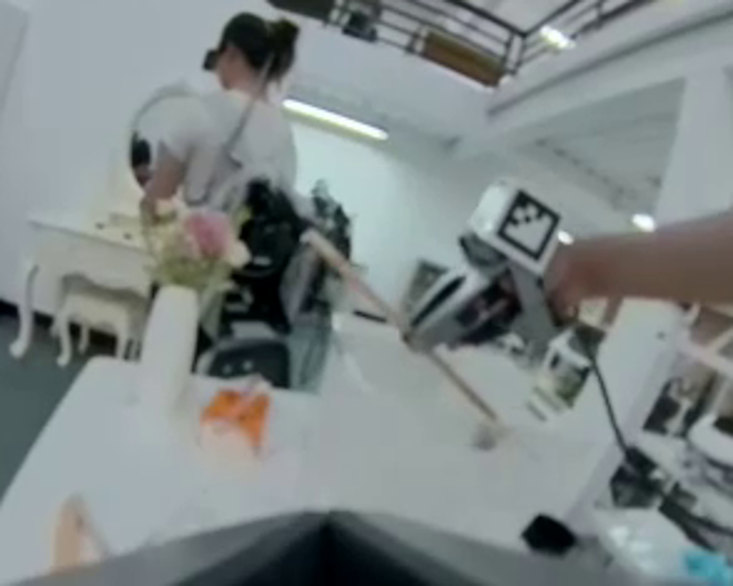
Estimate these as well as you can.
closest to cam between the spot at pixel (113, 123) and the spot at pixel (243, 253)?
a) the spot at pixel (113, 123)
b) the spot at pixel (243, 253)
b) the spot at pixel (243, 253)
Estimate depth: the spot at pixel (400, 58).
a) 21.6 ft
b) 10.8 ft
b) 10.8 ft
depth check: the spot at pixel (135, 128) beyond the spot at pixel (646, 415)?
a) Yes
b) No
a) Yes
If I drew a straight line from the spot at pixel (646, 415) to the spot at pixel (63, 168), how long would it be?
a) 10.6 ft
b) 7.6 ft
a) 10.6 ft
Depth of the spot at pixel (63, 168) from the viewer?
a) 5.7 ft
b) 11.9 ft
a) 5.7 ft
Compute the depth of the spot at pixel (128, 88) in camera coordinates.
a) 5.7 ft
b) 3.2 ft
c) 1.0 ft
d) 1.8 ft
a) 5.7 ft
